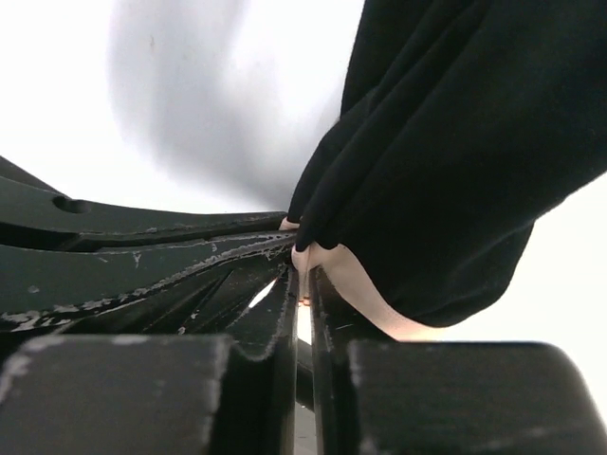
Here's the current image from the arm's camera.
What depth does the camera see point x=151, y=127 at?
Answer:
About 0.177 metres
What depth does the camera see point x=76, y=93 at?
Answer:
About 0.181 metres
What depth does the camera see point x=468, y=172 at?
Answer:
About 0.132 metres
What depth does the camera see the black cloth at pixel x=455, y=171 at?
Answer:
About 0.132 metres
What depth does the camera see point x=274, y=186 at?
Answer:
About 0.171 metres
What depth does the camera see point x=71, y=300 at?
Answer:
About 0.085 metres
